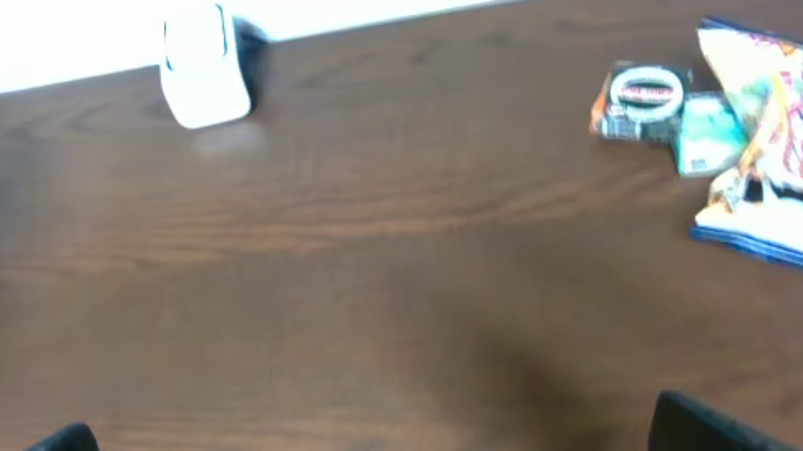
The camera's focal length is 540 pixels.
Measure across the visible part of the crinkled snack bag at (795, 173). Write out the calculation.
Real size ≈ 16.6 cm
Opposite edges: (793, 264), (800, 47)
Apparent size = sqrt((800 - 793)^2 + (264 - 47)^2) = 217 px
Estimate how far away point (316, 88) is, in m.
0.625
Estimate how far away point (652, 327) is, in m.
0.389
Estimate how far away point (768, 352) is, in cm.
36.3
